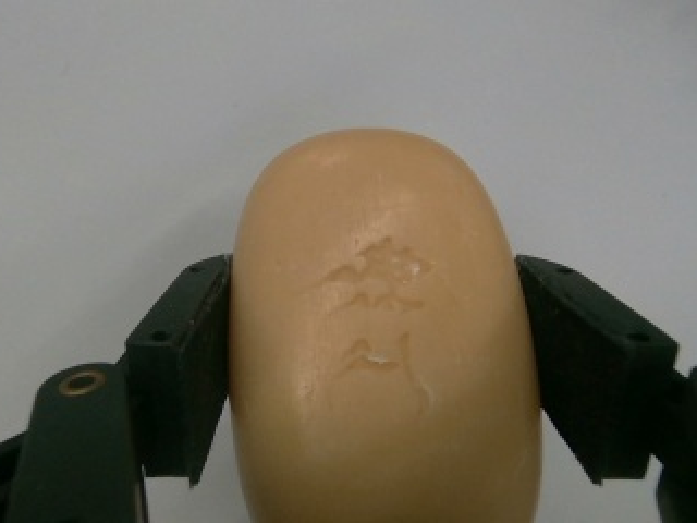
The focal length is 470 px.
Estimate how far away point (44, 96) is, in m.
0.204
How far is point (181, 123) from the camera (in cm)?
19.6
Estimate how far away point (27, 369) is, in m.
0.156
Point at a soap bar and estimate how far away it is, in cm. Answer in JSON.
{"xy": [384, 391], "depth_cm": 7.4}
